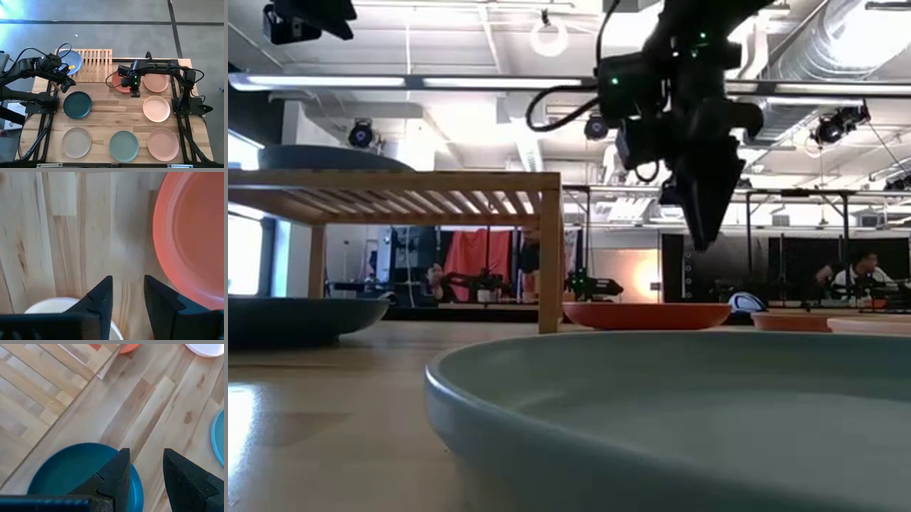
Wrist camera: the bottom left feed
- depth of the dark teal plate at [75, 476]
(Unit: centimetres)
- 36.3 centimetres
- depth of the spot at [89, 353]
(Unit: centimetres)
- 24.3 centimetres
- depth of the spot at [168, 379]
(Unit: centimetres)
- 48.0 centimetres
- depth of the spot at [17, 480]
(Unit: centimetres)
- 34.5 centimetres
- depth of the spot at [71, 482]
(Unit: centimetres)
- 35.9 centimetres
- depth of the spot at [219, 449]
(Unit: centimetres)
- 47.4 centimetres
